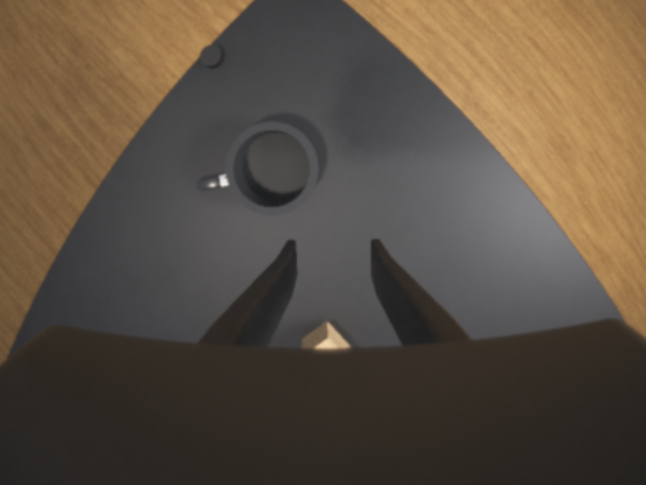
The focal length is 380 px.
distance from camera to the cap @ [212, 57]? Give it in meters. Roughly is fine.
approximately 0.36m
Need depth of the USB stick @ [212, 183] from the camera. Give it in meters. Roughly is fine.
approximately 0.40m
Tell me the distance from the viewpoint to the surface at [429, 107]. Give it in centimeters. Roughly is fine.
approximately 39cm
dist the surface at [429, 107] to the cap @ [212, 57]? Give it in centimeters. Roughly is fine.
approximately 25cm
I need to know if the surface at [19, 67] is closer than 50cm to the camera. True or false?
false
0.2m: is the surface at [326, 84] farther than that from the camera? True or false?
true
